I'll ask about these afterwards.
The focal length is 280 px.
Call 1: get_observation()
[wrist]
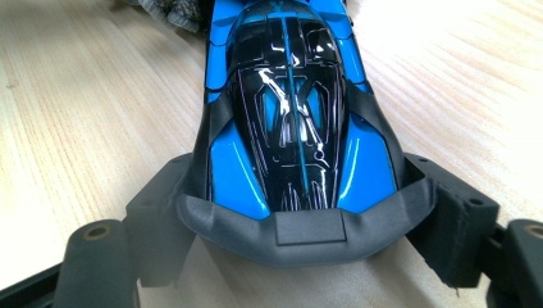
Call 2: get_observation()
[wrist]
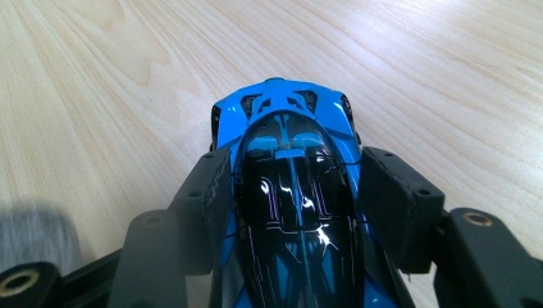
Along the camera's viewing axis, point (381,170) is 0.080 meters out.
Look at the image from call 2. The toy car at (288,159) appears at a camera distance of 0.089 meters.
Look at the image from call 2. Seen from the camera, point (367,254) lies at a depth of 0.081 meters.
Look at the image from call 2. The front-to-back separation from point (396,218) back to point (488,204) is 0.055 meters.
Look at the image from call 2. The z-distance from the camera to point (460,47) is 0.186 meters.
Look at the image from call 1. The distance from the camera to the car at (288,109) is 0.089 meters.
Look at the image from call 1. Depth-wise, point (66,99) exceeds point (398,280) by 0.042 meters.
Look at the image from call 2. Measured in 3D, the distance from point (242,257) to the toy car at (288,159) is 0.032 meters.
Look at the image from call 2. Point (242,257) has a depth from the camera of 0.080 meters.
